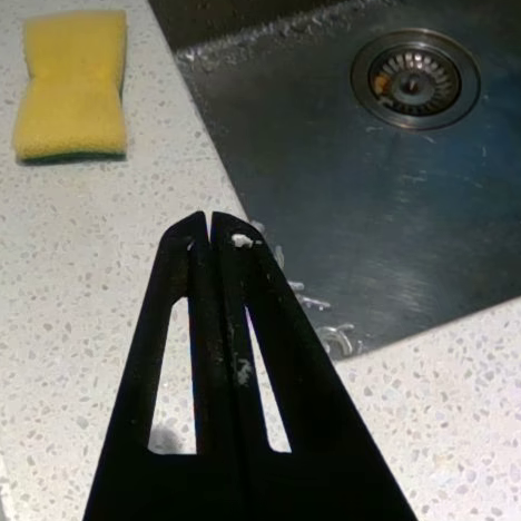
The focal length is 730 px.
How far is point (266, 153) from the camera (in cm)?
60.1
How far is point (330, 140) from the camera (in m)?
0.603
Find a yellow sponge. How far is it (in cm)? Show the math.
Position in the image: (69, 126)
Endpoints: (29, 85), (120, 85)
Apparent size = 120 - 29 = 91 px
True size: about 5.2 cm
Distance from the camera = focal length * true size / apparent size = 730 * 5.2 / 91 = 41.7 cm
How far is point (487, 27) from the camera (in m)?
0.652
